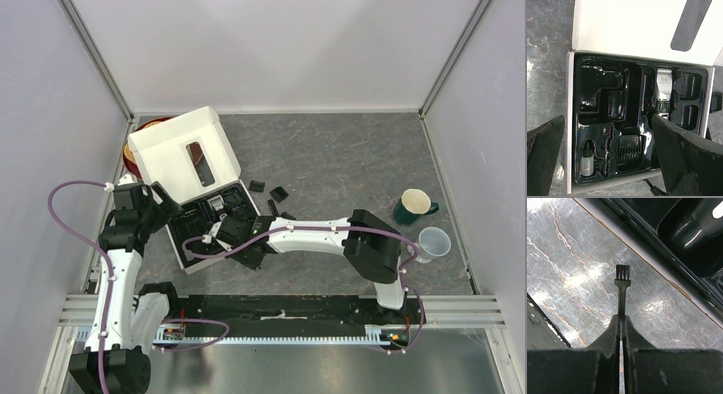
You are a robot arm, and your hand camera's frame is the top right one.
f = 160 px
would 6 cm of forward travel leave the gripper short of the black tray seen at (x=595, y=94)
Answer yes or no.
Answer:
Yes.
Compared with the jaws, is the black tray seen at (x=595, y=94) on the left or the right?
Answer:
Going by the photo, left.
